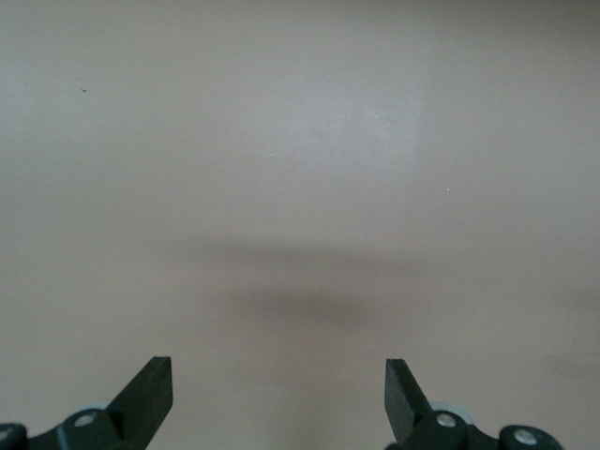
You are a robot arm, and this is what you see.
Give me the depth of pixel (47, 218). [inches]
23.6 in

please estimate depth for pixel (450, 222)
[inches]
22.1 in

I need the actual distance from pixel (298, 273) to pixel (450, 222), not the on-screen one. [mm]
250 mm

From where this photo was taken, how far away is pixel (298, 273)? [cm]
58.8 cm

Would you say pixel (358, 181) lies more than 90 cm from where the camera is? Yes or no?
no

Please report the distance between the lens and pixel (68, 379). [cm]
64.5 cm

